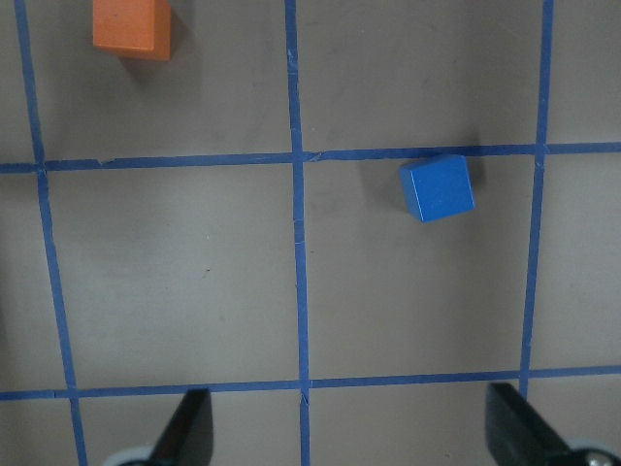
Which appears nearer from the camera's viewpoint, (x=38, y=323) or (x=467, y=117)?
(x=467, y=117)

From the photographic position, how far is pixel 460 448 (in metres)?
0.503

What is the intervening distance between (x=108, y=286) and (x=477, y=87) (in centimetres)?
41.2

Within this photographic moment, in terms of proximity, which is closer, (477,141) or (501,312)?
(477,141)

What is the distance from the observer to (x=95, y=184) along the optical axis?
1.432ft

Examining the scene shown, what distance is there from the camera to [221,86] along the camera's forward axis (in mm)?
422

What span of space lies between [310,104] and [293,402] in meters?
0.311

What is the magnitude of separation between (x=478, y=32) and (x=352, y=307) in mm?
291

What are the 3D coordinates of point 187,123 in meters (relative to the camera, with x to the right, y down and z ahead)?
(-0.118, -0.104, 0.428)

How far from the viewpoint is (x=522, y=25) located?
418mm

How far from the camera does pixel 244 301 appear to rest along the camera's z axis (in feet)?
1.520

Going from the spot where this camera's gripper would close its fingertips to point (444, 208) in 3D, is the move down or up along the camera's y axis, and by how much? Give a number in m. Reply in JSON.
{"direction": "up", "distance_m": 0.080}

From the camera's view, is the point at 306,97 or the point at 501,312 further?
the point at 501,312

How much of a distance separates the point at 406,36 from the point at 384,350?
12.32 inches

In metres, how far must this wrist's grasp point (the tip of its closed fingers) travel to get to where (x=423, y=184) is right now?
0.270

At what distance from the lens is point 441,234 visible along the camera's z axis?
0.455m

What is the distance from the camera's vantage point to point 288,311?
467 millimetres

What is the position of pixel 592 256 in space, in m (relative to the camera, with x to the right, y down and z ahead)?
(0.288, 0.024, 0.464)

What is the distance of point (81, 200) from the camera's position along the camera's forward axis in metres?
0.439

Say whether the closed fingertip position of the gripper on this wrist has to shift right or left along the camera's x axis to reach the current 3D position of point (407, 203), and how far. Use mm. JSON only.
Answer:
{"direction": "right", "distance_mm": 81}

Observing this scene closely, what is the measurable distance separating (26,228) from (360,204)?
33.0cm

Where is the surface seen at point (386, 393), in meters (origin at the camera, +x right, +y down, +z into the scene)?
(0.080, 0.174, 0.488)

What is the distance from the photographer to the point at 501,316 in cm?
47.4

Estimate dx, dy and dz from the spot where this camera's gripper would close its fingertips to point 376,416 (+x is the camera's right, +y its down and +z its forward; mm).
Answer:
(59, 143, 333)

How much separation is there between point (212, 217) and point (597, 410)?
47.0cm
